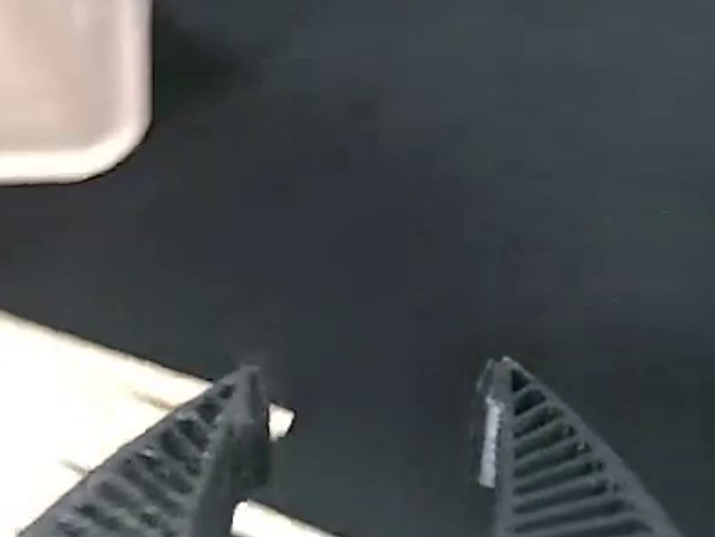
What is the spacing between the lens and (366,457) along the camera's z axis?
19.7 centimetres

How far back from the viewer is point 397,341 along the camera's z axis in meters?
0.206

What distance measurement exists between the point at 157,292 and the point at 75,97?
0.054 m

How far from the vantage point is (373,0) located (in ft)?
0.788

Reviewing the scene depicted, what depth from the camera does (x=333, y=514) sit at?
0.192 metres

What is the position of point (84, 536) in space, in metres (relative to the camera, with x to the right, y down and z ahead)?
(-0.031, 0.031, 0.093)

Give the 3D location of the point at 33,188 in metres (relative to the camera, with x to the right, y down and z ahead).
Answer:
(-0.087, -0.021, 0.217)

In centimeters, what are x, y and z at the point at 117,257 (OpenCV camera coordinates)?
(-6.2, -0.3, 21.2)

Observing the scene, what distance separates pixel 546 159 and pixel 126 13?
0.125 m

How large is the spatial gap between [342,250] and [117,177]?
64mm

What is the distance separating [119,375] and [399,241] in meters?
0.079

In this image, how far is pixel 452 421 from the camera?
200 millimetres

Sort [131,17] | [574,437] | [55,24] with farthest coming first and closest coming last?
[131,17] → [55,24] → [574,437]

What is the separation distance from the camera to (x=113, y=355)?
20.3 centimetres

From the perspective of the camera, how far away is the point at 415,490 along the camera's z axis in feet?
0.639

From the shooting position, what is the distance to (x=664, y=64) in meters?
0.234

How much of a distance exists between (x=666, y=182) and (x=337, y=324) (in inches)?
3.71

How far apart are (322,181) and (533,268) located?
5.9 cm

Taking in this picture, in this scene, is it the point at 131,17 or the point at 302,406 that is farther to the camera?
the point at 131,17

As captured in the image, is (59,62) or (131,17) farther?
(131,17)

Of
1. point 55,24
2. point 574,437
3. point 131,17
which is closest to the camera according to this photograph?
point 574,437

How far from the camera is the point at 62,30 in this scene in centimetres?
19.6
